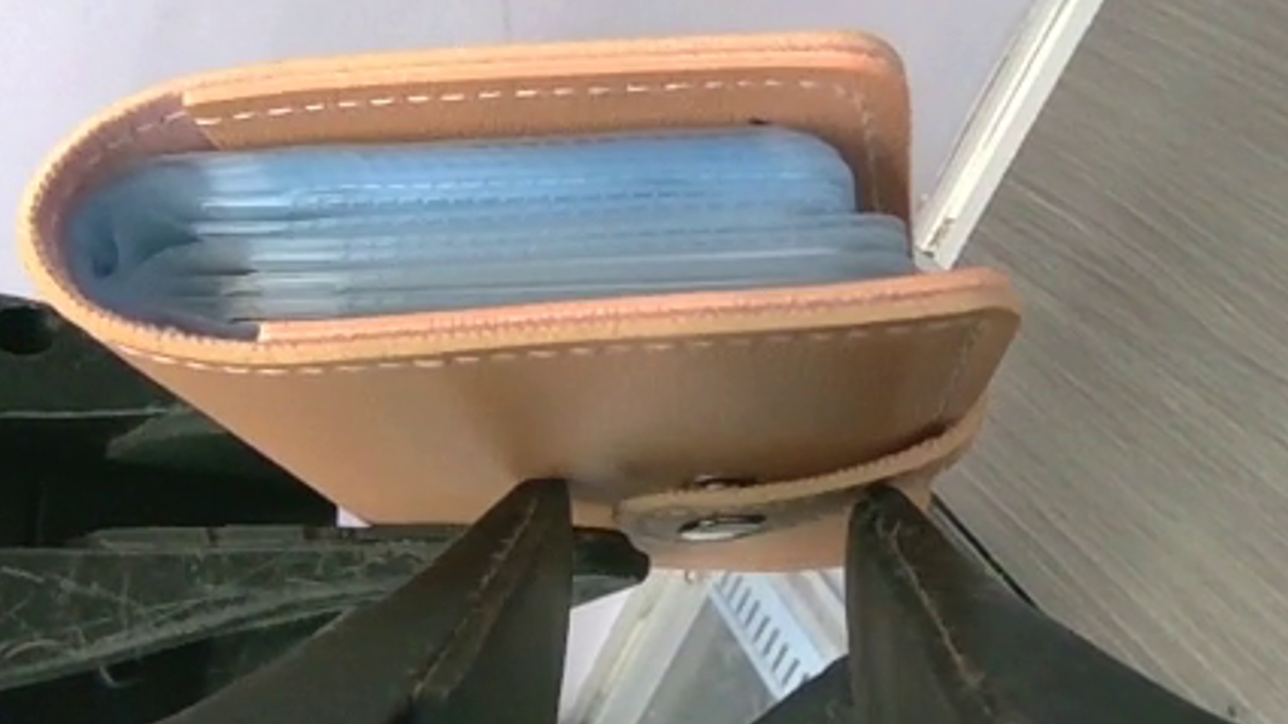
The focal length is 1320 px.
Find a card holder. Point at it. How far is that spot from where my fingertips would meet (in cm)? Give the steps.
Where the fingertips would meet: at (699, 515), depth ≈ 14.9 cm
Card holder: at (719, 407), depth ≈ 11.9 cm
Forward = object depth − fingertip depth = 11.9 − 14.9 = -3.0 cm
Right of the fingertips ≈ 0.2 cm
Down from the fingertips ≈ -1.3 cm
Distance = √(forward² + right² + down²) = √((-3.0)² + 0.2² + (-1.3)²) = 3.3 cm
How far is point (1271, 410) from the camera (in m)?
0.475
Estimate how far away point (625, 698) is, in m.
0.773
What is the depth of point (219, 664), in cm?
18.2
